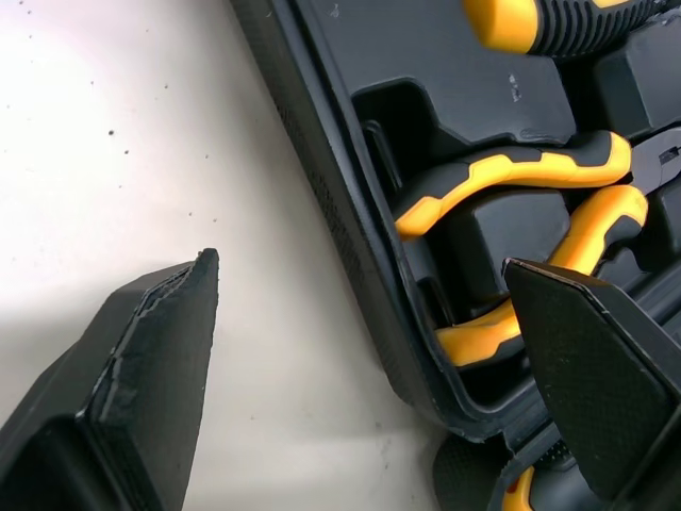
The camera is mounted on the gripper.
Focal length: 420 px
From where the picture was taken, the pliers seen at x=511, y=176 are about 4.5 in away.
Seen from the camera, the surface at x=583, y=141 lies at a depth of 5.1 in.
The surface at x=189, y=81 lies at roughly 4.2 in from the camera.
Judging by eye, the surface at x=458, y=16 is 4.4 in from the camera.
Judging by eye, the surface at x=627, y=232 is 5.3 in from the camera.
The camera sees the surface at x=271, y=379 at a depth of 4.4 in.
The surface at x=509, y=425 sits 4.3 in from the camera.
